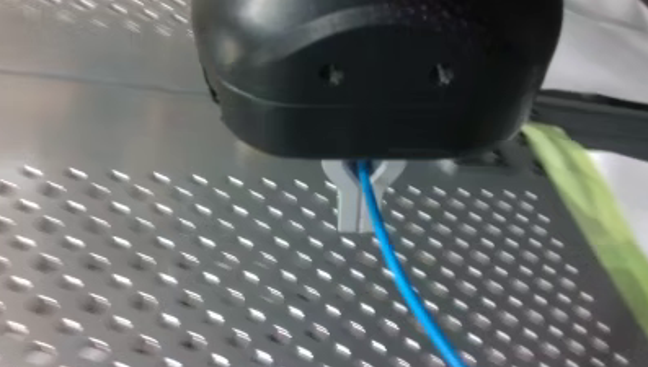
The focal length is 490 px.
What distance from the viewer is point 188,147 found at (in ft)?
0.941

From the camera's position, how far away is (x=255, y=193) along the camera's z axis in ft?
0.929

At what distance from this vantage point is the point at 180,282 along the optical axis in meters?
0.235

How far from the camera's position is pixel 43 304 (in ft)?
0.688

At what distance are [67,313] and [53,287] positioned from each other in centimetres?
1.4

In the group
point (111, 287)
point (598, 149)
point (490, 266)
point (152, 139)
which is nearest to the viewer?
point (111, 287)

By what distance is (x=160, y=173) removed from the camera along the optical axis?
0.884 ft

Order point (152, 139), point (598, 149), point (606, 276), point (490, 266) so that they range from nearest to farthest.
1. point (152, 139)
2. point (490, 266)
3. point (606, 276)
4. point (598, 149)

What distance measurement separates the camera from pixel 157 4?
1.167 ft

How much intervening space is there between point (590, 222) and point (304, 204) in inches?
8.79

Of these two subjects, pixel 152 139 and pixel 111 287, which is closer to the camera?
pixel 111 287

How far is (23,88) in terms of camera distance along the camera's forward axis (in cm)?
27.3

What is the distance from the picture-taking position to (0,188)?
9.23 inches

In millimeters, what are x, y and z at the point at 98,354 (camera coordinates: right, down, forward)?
(-94, 71, 205)

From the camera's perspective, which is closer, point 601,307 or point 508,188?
point 601,307

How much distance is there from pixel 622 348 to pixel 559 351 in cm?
5.1

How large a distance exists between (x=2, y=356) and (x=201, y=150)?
141 mm

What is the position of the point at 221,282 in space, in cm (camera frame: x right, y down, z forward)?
(-5.0, 4.9, 24.2)

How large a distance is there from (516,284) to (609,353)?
2.62 inches

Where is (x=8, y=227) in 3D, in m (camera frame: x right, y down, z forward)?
(-0.143, 0.020, 0.225)

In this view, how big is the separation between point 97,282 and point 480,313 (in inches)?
8.02

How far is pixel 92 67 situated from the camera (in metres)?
0.299
